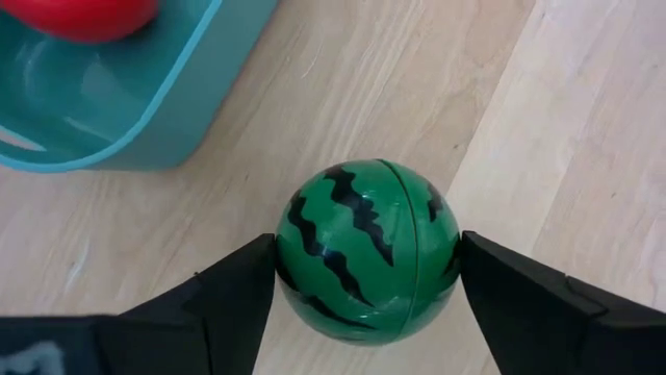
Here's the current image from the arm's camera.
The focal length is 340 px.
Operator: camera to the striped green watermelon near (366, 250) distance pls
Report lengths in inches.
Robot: About 3.4 inches.
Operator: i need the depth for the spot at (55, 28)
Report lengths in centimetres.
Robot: About 10.7 centimetres.
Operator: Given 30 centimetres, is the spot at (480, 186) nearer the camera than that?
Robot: Yes.
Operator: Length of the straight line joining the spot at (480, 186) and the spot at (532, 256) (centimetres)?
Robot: About 3.9 centimetres.
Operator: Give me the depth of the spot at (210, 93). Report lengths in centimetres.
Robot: About 12.3 centimetres.
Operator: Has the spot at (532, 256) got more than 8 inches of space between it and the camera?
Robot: No.
